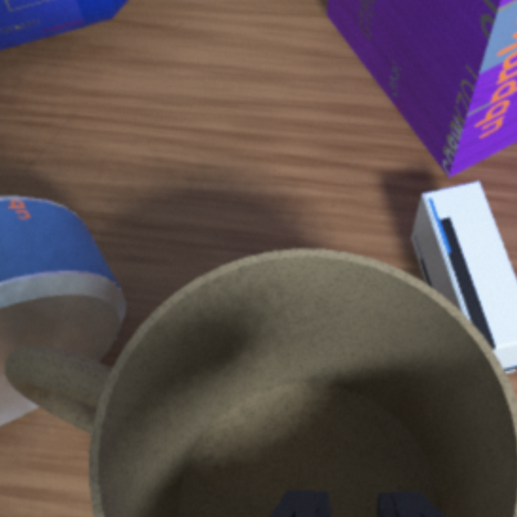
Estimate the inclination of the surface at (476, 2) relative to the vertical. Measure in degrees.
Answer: 0
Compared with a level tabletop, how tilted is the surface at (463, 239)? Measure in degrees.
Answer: 0
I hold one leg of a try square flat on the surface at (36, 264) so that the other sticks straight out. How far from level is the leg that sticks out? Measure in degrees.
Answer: 51
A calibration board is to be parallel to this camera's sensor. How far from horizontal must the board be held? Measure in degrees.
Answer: 24
